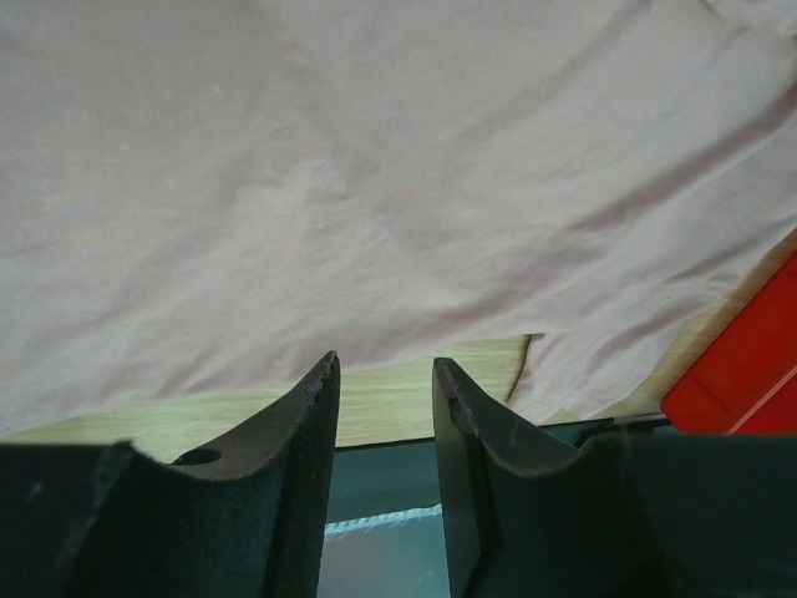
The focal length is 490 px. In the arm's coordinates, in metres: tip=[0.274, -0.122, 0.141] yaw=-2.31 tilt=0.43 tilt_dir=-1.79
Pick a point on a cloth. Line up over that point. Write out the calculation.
Cloth: at (250, 186)
Spot straight below the gripper: (293, 190)
Gap right in the picture ~ -0.020 m
Gap up in the picture ~ 0.005 m
Picture right, in the arm's axes = (cos(yaw), sin(yaw)) = (cos(-2.31), sin(-2.31)) = (-0.674, -0.739)
Picture up, in the arm's axes = (-sin(yaw), cos(yaw)) = (0.739, -0.674)
Move = gap right * picture right + gap up * picture up = -0.020 * (-0.674, -0.739) + 0.005 * (0.739, -0.674) = (0.017, 0.011) m
Goal = tip + move = (0.274, -0.122) + (0.017, 0.011) = (0.291, -0.111) m
Length of the move = sqrt(0.017**2 + 0.011**2) = 0.02025 m
Lined up before the move (within 0.02 m)? 0.02025 >= 0.02, so no
